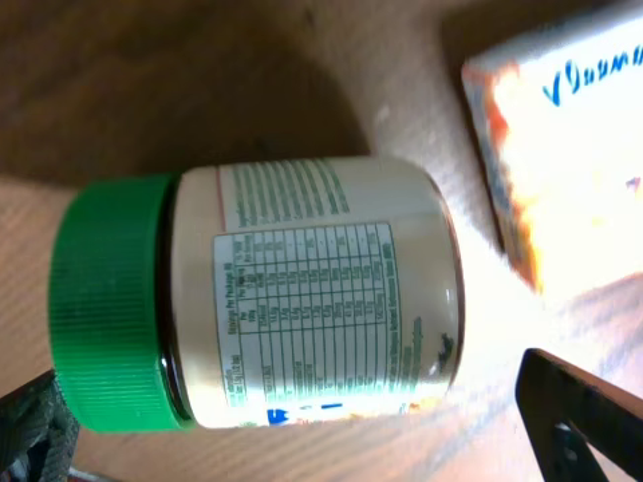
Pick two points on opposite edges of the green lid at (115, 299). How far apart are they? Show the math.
True span: about 5.7 cm
Endpoints: (109, 182), (122, 431)
Span in pixels = sqrt((122 - 109)^2 + (431 - 182)^2) = 249 px
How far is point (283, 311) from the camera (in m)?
0.088
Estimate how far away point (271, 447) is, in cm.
18.9
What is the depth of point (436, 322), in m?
0.088
